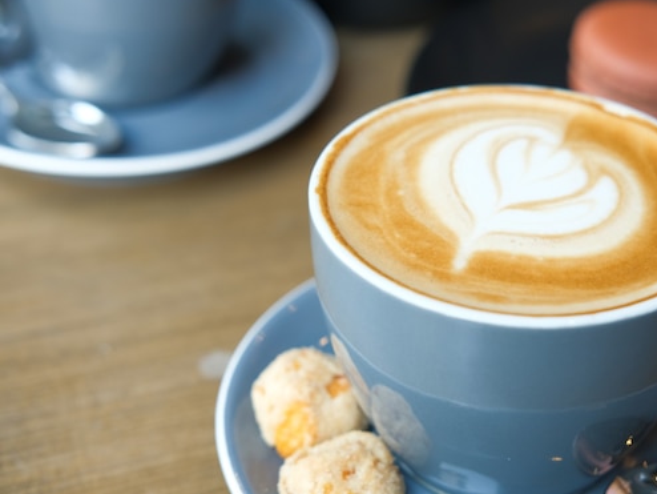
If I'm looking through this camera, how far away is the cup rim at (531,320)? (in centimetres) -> Estimated at 30.1 centimetres.
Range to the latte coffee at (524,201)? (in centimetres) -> Around 33.7 centimetres.
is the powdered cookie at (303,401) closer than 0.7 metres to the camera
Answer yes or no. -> yes
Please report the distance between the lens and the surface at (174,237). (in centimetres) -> I'd say 43.3 centimetres.
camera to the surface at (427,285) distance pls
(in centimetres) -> Estimated at 31.2 centimetres.
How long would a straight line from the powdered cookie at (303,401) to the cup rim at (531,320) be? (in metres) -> I'd say 0.070 metres.
